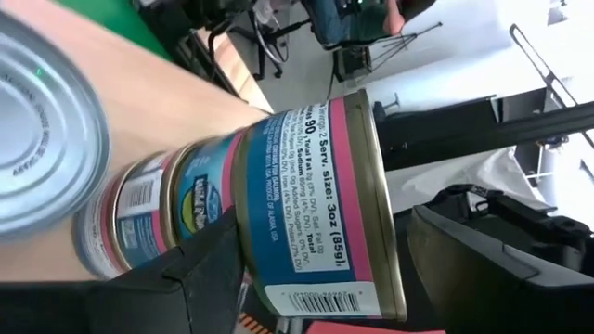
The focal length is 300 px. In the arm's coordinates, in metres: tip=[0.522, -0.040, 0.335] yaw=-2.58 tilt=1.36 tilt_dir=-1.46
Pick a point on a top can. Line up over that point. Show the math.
Top can: at (316, 223)
Where the gripper would land: (70, 288)
Offset right in the image ≈ -0.015 m (as if seen from straight overhead; perspective puts the point's pixel right of the landing spot)
Offset up in the image ≈ -0.009 m (as if seen from straight overhead; perspective puts the point's pixel above the landing spot)
Image right, in the arm's axes = (cos(yaw), sin(yaw)) = (cos(-2.58), sin(-2.58)) = (-0.846, -0.533)
Image up, in the arm's axes = (-sin(yaw), cos(yaw)) = (0.533, -0.846)
Move = offset right * image right + offset up * image up = -0.015 * (-0.846, -0.533) + (-0.009) * (0.533, -0.846) = (0.008, 0.016) m
Target = tip + move = (0.522, -0.040) + (0.008, 0.016) = (0.530, -0.024) m
Distance to move = sqrt(0.008^2 + 0.016^2) = 0.018 m
Lined up already (within 0.02 m)? 0.018 < 0.02, so yes
